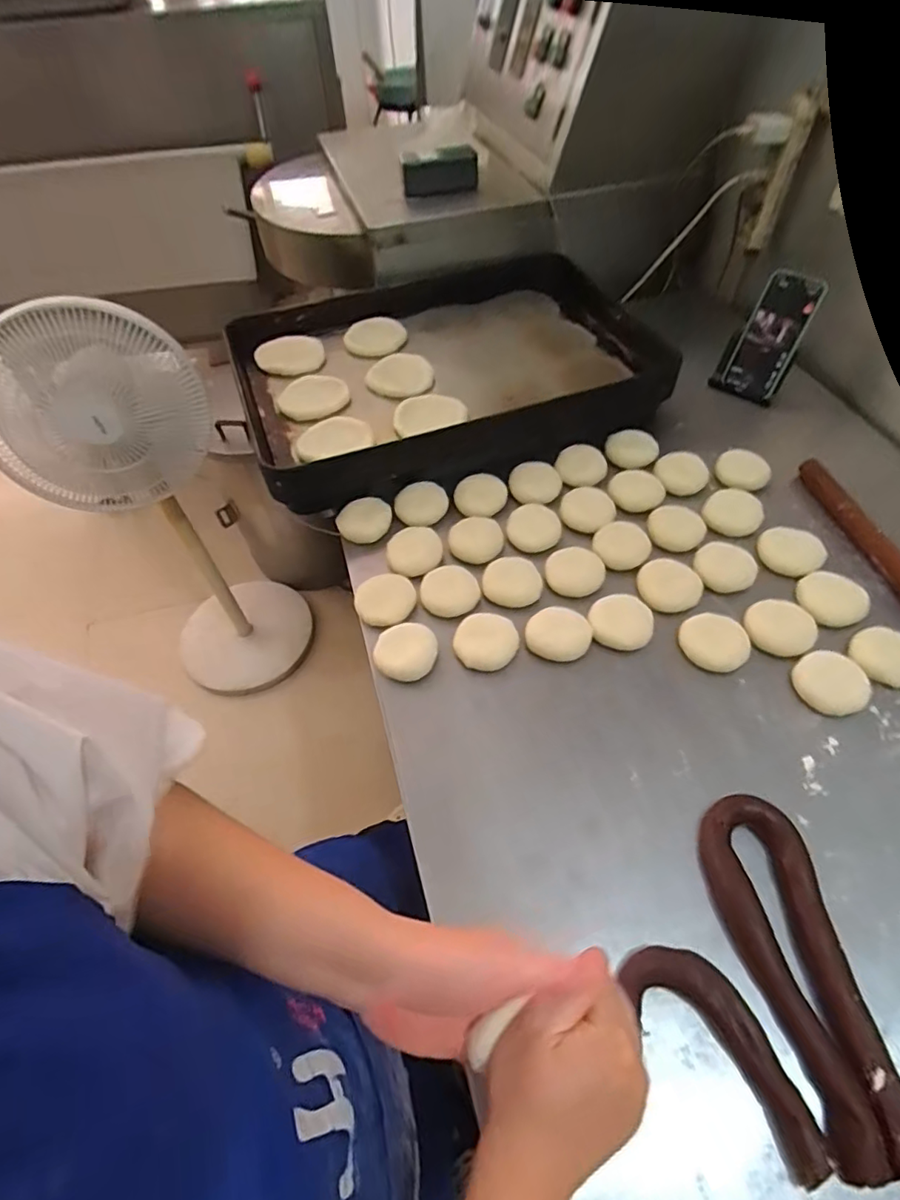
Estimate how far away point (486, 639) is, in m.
0.616
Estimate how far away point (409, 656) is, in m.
0.617
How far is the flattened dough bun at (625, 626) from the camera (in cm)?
63.7
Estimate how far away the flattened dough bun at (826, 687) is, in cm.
58.5
